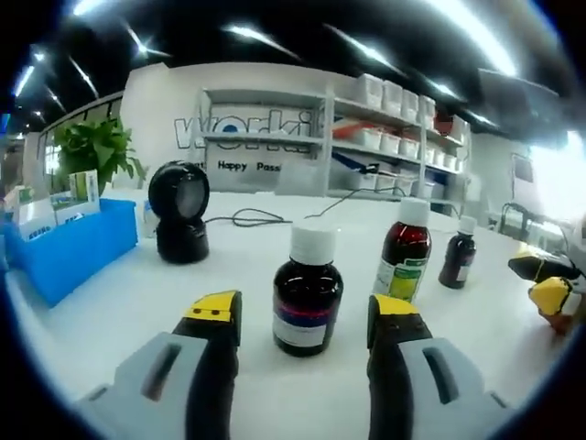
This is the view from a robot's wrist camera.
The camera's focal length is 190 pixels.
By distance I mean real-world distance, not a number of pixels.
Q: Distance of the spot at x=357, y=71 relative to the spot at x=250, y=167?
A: Roughly 6.8 feet.
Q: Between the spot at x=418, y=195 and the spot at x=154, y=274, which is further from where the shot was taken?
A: The spot at x=418, y=195.
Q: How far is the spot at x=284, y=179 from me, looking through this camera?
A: Roughly 4.7 feet.
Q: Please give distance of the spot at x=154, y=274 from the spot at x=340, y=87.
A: Roughly 9.4 feet.
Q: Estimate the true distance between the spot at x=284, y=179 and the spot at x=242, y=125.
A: Roughly 4.1 feet.
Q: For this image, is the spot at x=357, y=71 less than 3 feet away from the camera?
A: No.
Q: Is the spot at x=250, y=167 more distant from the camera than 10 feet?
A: No.
